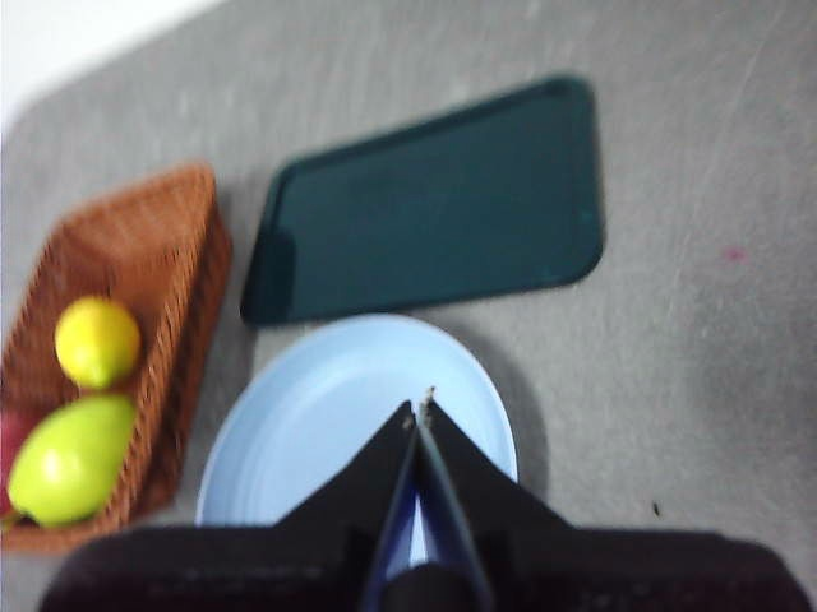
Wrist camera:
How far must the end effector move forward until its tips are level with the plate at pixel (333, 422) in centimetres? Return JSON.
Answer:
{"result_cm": 20.8}
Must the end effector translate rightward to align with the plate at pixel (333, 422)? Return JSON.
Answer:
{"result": false}
